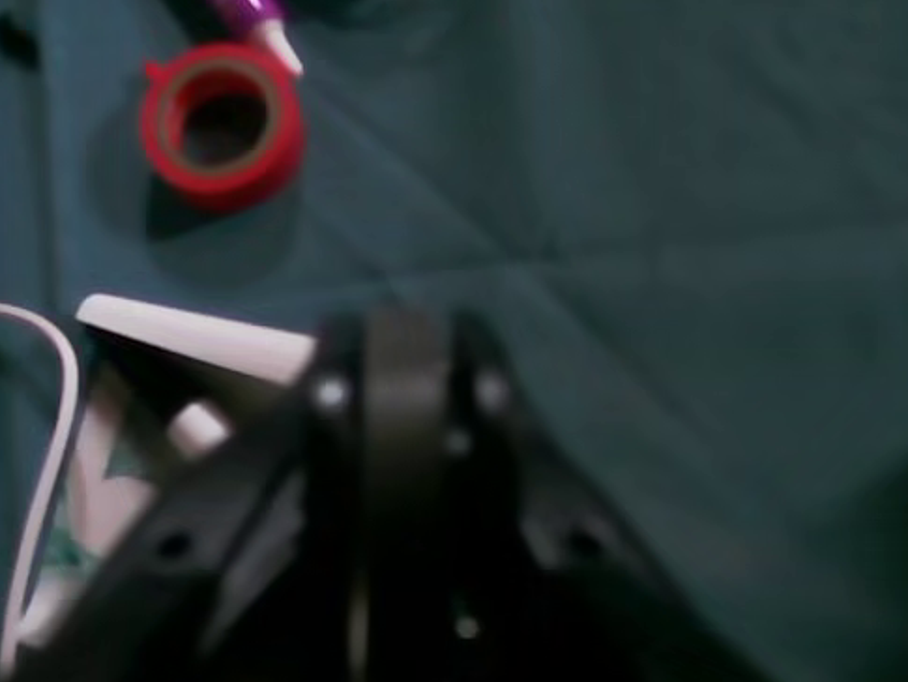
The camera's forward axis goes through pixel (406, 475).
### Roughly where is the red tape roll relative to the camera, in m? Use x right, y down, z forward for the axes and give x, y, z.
(-0.055, -0.117, 0.305)

